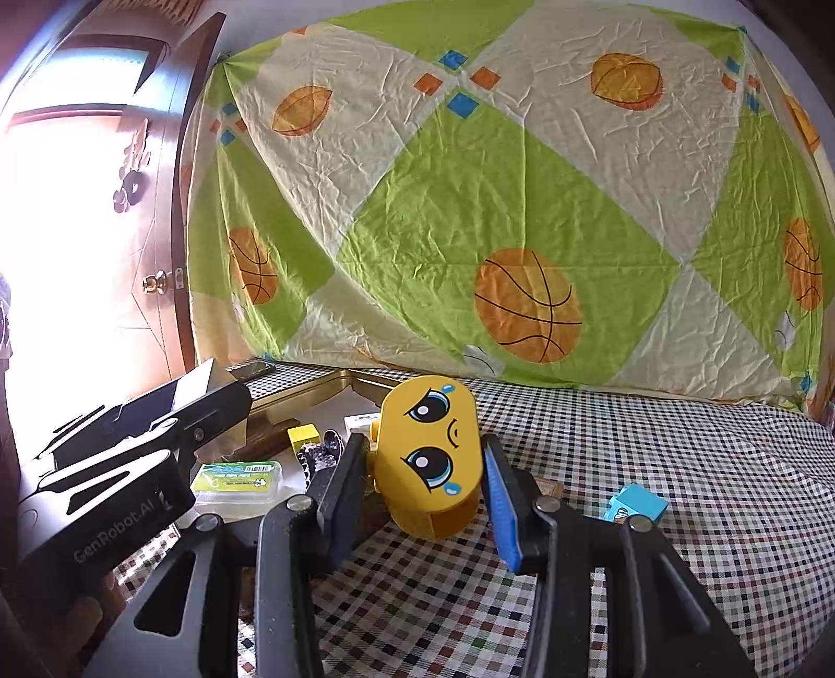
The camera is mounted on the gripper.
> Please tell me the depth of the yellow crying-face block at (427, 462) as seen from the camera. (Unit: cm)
Roughly 10.6 cm from the viewpoint.
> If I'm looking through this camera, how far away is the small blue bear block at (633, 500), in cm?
Close to 18.2 cm.
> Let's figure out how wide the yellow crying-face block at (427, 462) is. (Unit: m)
It measures about 0.037 m.
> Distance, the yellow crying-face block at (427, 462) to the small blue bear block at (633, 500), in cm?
Somewhere around 18.5 cm.
